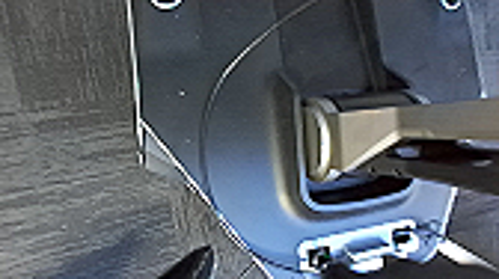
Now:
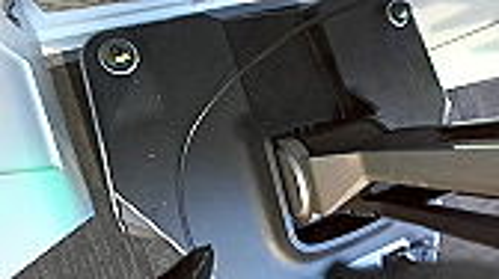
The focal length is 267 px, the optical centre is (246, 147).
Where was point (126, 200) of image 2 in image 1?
[151, 129]
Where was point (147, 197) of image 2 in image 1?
[171, 132]
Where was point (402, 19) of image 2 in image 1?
[455, 2]
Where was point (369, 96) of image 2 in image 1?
[406, 73]
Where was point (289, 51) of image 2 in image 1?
[331, 17]
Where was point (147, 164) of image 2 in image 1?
[176, 100]
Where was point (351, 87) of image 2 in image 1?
[389, 62]
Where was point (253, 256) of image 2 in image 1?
[264, 207]
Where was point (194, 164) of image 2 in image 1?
[221, 109]
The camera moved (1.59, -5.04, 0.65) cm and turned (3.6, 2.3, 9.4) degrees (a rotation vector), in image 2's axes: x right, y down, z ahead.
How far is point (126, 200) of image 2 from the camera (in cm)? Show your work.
Match in image 1: (151, 129)
Lens distortion: small
With the camera's turn undone = (151, 129) rotated by (-3.6, -2.3, -9.4) degrees = (139, 162)
Disparity in y = 162 - 200 = -38 px
Pixels from centre = 162 - 147 = 15 px
Depth = (focal length * move down - pixels from centre * move ahead) / disparity = (267 * (-5.04) - 15 * 0.65) / (-38) = (-1345.68 - 9.75) / (-38) = -1355.43 / (-38) = 35.7 cm
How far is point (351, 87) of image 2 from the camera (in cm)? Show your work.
Match in image 1: (389, 62)
Lens distortion: small
With the camera's turn undone = (389, 62) rotated by (-3.6, -2.3, -9.4) degrees = (359, 61)
Disparity in y = 61 - 87 = -26 px
Pixels from centre = 61 - 147 = -86 px
Depth = (focal length * move down - pixels from centre * move ahead) / disparity = (267 * (-5.04) - (-86) * 0.65) / (-26) = (-1345.68 - (-55.9)) / (-26) = -1289.78 / (-26) = 49.6 cm
